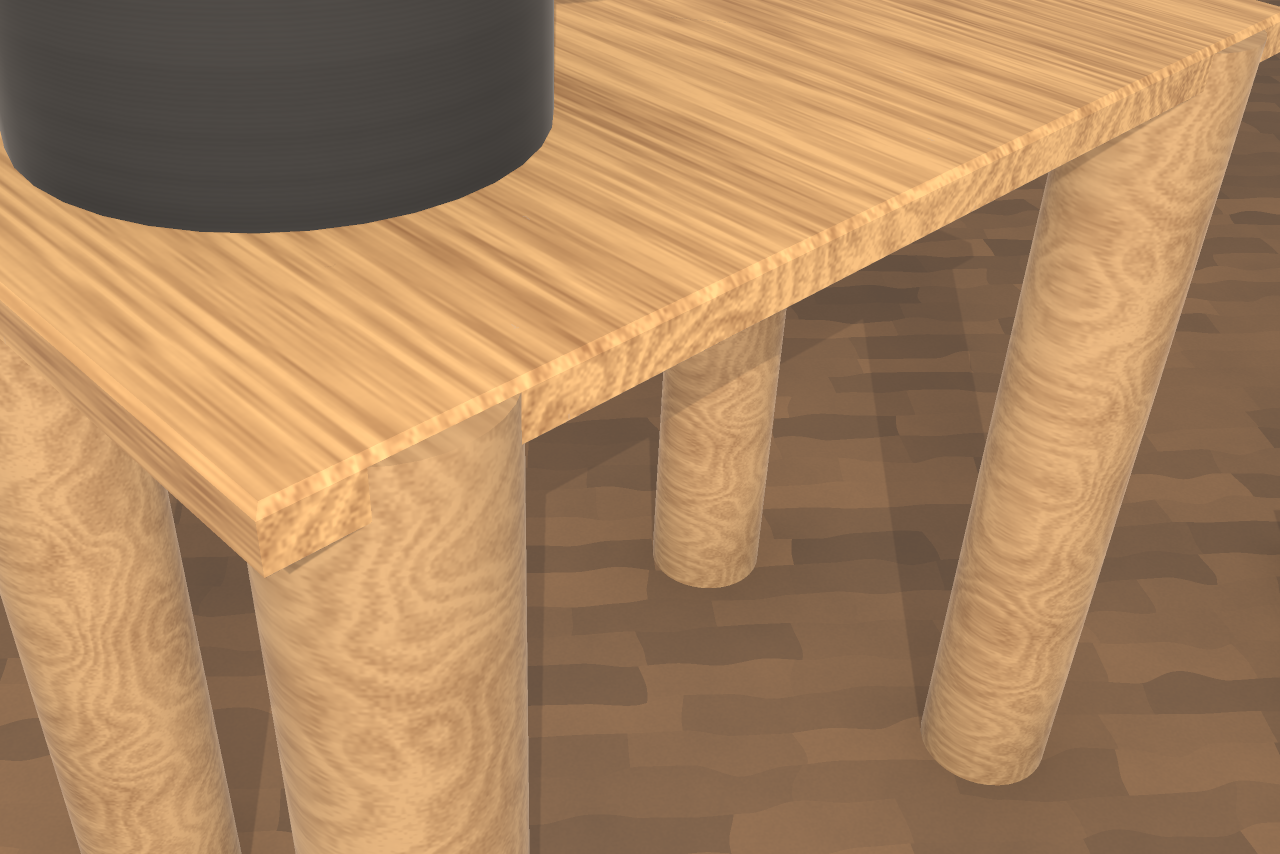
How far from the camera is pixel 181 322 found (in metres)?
0.13

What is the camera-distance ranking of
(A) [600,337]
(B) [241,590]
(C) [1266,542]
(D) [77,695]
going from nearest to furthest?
(A) [600,337] < (D) [77,695] < (B) [241,590] < (C) [1266,542]

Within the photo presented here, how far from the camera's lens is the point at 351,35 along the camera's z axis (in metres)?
0.14

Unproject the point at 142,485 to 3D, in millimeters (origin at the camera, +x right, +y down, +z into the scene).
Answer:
(-75, 9, 208)

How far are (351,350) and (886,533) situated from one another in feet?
0.87

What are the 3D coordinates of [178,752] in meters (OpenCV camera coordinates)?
(-0.080, 0.056, 0.237)

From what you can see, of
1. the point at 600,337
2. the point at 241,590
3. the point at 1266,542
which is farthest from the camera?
the point at 1266,542

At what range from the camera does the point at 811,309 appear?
47.2 cm

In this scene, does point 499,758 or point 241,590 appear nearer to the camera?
point 499,758

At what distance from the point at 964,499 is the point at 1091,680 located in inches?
2.82

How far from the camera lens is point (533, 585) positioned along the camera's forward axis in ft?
1.16

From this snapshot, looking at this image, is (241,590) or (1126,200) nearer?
(1126,200)

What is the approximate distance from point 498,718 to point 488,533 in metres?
0.03

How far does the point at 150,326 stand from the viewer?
5.16 inches

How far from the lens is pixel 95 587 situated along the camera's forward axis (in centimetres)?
20.9

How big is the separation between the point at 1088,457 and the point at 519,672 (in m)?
0.14

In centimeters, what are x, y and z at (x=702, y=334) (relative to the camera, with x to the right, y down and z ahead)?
(0.7, -1.0, 14.3)

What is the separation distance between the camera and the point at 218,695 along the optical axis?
12.50 inches

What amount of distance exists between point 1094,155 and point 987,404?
0.695 ft

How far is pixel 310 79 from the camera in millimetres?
139

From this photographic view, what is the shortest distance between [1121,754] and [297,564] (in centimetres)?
24.5

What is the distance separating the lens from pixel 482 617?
13.3 centimetres

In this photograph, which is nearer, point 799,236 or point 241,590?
point 799,236
